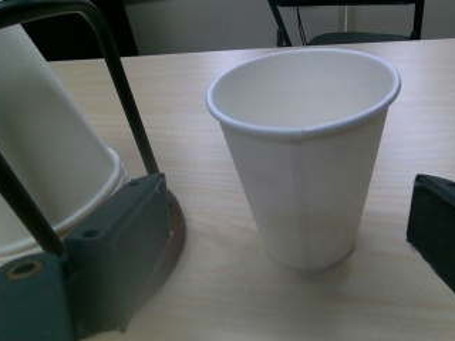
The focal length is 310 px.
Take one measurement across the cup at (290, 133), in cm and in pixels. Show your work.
Actual size ≈ 9.3 cm
Opposite edges: (261, 235), (316, 48)
Size in pixels = √((316 - 261)² + (235 - 48)²) = 195 px
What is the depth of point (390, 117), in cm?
26.1
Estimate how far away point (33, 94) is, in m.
0.114
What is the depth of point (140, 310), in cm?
15.2
